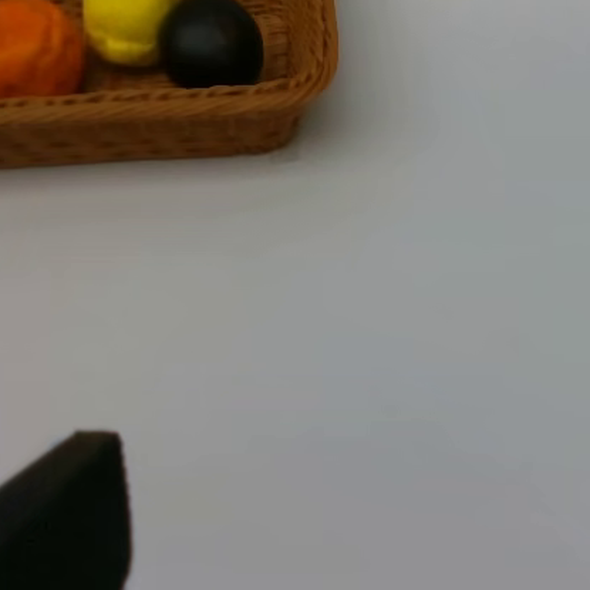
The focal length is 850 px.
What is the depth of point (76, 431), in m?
0.405
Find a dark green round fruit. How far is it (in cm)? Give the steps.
Pixel: (209, 43)
Edge pixels: (159, 40), (262, 40)
Apparent size = 262 - 159 = 103 px
Actual size ≈ 6.1 cm
Depth = focal length × actual size / apparent size = 850 × 6.1 / 103 = 50.3 cm
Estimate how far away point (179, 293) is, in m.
0.460
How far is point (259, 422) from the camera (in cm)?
40.7
